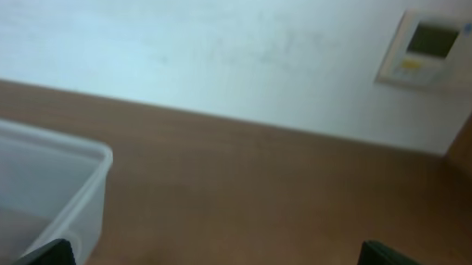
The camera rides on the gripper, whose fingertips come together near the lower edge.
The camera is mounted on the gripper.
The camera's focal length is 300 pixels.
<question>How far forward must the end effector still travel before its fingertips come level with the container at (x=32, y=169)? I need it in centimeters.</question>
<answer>17.8 cm.</answer>
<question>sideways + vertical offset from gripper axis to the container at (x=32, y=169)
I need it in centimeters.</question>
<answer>17.5 cm left; 6.9 cm down.</answer>
